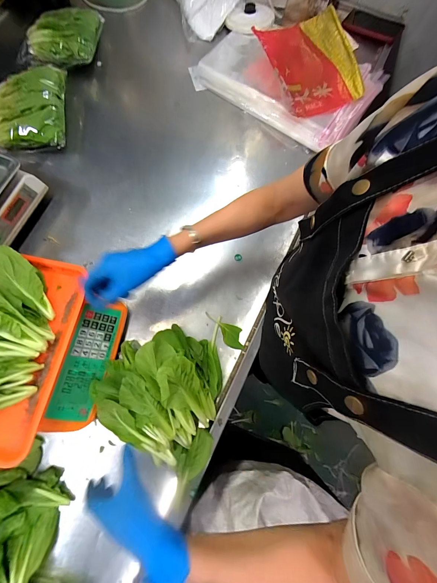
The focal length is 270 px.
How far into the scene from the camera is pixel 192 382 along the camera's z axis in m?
0.485

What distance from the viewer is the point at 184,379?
0.479m

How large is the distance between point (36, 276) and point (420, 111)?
527 millimetres

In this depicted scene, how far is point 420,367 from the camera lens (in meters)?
0.189

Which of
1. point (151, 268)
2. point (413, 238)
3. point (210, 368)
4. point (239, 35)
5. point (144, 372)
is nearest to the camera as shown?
point (413, 238)

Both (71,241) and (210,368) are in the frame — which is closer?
(210,368)

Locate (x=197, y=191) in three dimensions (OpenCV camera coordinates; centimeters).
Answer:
(-5.3, -25.2, 62.9)

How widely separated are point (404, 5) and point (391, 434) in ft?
3.799

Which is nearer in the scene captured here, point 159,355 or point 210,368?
point 159,355

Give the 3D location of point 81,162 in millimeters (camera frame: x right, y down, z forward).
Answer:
(-359, -342, 646)

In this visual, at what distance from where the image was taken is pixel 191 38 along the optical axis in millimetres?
725

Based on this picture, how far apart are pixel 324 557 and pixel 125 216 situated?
637 millimetres

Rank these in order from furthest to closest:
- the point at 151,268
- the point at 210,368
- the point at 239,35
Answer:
the point at 239,35 > the point at 210,368 > the point at 151,268

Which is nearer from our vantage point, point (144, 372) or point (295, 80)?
point (144, 372)

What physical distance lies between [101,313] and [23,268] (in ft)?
0.489

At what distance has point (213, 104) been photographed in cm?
68.0

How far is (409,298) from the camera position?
0.661ft

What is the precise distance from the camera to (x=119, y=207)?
604 mm

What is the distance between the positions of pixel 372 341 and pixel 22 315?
1.537 feet

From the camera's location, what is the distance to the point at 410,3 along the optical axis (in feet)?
2.252

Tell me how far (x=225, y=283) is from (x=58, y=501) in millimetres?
488

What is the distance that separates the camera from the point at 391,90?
0.808m

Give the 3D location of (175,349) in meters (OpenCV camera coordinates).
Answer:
(-0.078, 0.098, 0.486)
